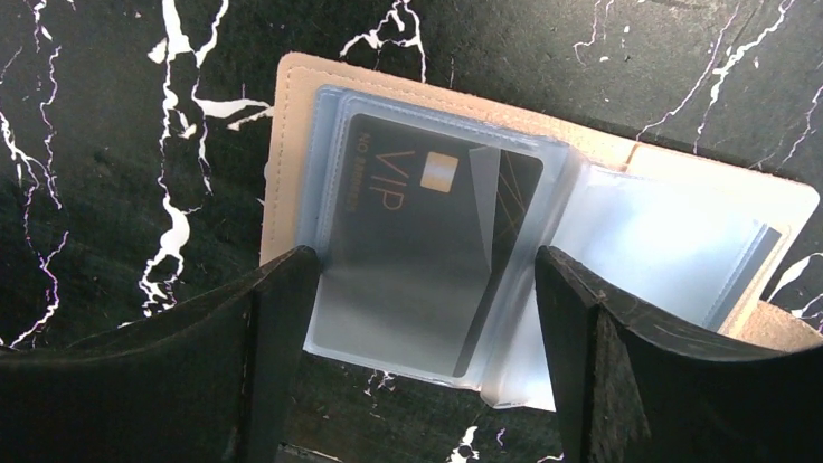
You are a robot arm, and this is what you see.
Query: How far forward along the gripper's pointing direction does the dark VIP card near (435, 189) sit relative to the gripper's fingertips? Give it in inches.
Result: 0.4
